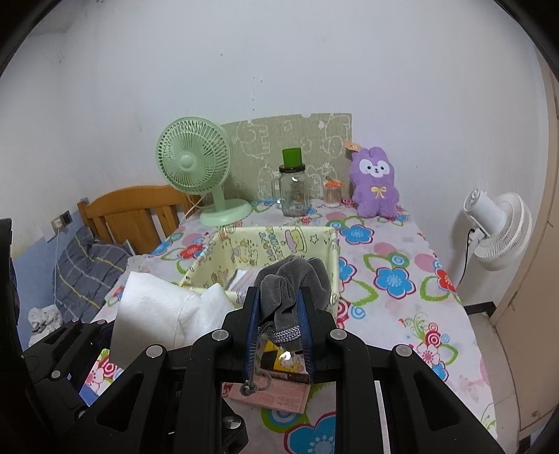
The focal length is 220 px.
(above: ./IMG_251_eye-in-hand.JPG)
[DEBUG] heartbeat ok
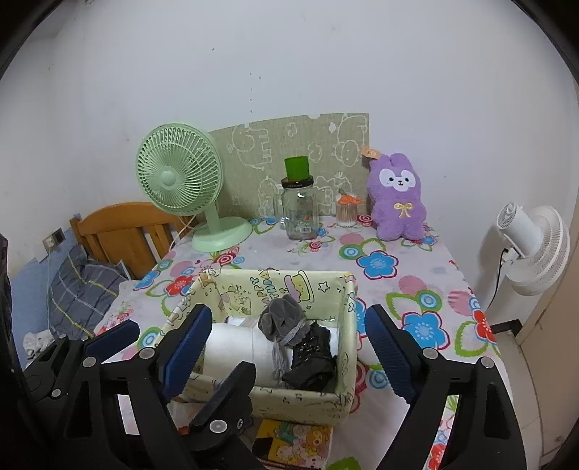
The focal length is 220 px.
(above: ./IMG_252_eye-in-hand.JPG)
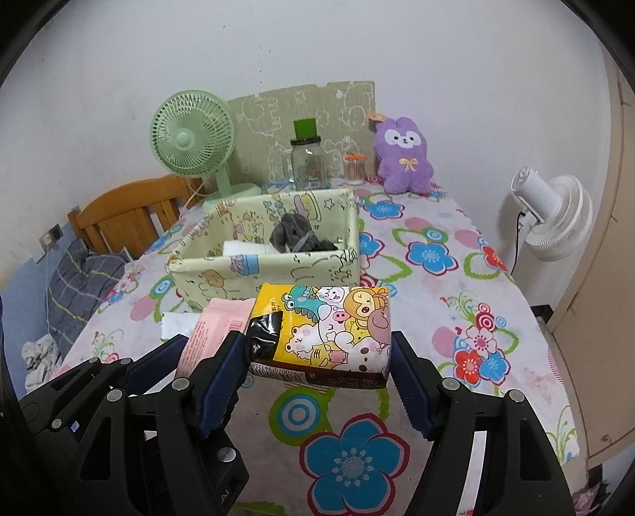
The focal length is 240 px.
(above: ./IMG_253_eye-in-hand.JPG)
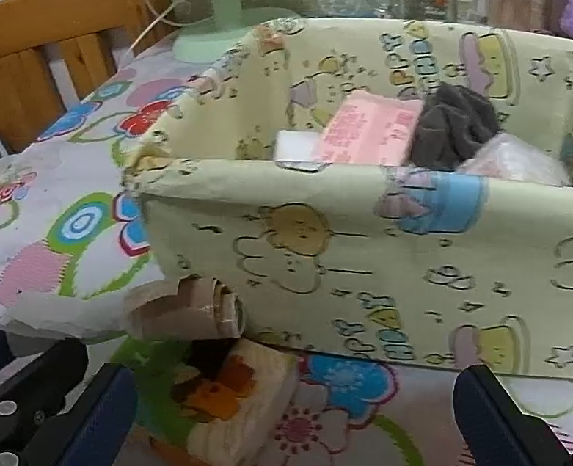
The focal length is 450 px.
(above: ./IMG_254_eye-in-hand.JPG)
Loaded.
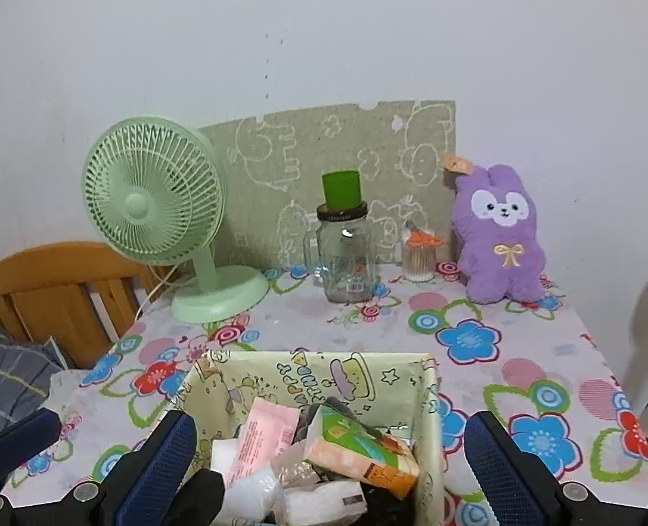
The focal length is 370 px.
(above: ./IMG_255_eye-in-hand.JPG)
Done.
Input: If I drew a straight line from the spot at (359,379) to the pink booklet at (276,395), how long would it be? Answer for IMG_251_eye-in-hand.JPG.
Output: Close to 205 mm.
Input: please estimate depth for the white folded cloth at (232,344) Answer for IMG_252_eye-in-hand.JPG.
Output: Close to 234 mm.
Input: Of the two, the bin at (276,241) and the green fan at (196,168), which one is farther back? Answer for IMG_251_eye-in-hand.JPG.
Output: The green fan is the more distant one.
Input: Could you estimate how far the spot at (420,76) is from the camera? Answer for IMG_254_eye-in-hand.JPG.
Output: It's roughly 238 mm from the lens.
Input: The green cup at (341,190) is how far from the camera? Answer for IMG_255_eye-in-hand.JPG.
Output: Roughly 494 mm from the viewpoint.
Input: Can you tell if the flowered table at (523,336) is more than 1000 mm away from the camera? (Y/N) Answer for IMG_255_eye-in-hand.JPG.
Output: N
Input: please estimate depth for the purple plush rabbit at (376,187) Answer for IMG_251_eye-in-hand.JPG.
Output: I'd say 531 mm.
